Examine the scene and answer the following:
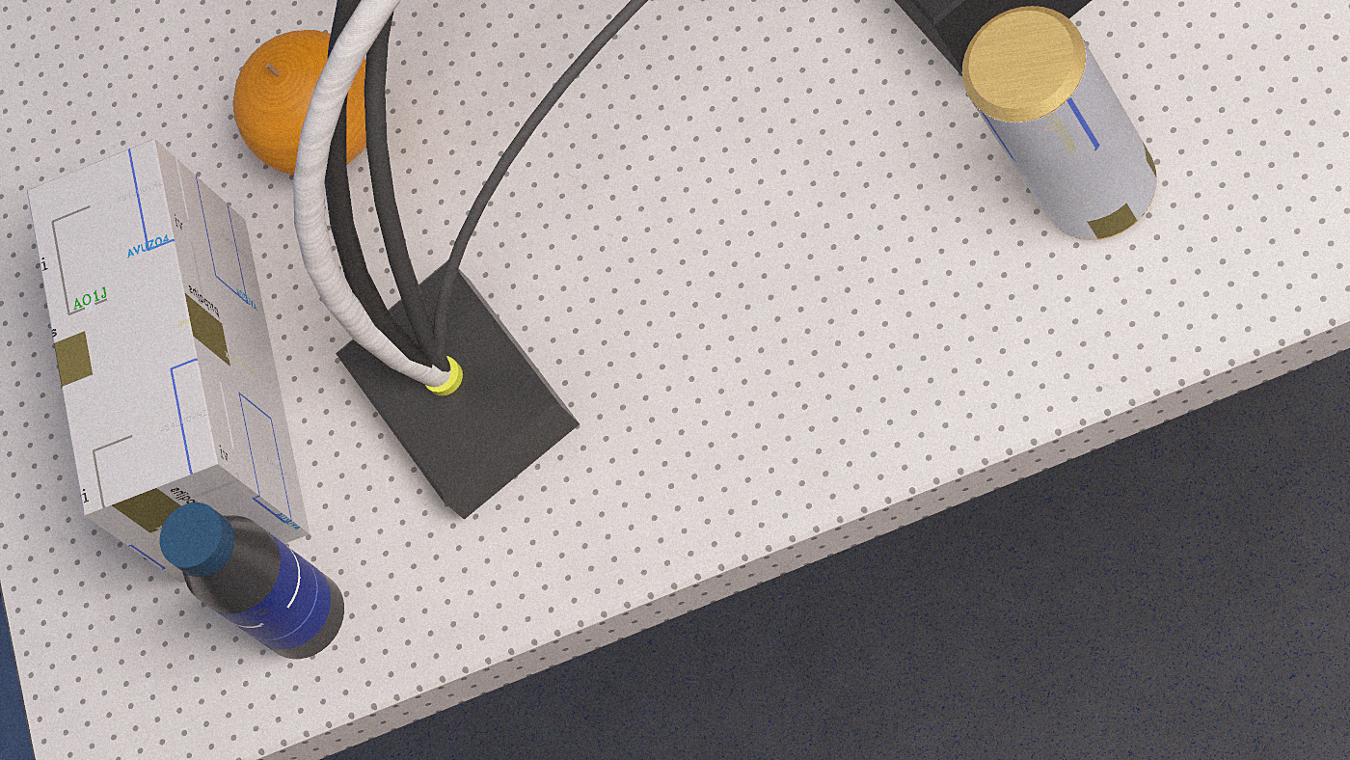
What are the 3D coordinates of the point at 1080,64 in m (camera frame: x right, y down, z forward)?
(0.168, -0.130, 1.607)

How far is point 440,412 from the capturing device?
1.775 metres

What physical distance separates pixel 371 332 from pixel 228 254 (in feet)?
0.436

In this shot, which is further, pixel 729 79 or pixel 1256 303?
pixel 729 79

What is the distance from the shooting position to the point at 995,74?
1.616 meters

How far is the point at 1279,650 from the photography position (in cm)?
245.6

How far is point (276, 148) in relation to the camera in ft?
6.018

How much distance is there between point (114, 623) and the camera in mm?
1828

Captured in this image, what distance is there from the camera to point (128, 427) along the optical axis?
174.6 cm

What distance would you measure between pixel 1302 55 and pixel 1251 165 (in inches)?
2.20

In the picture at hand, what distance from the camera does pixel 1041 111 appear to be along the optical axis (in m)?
1.606

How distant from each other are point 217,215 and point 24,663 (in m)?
0.230

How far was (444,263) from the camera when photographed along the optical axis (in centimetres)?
180.5

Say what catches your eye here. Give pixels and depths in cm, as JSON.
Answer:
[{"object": "box", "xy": [162, 350], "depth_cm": 175.5}]

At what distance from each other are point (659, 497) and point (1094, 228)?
0.230 metres

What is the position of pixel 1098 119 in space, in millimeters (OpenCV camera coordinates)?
(178, -110, 1636)

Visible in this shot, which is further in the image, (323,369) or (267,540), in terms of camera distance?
(323,369)
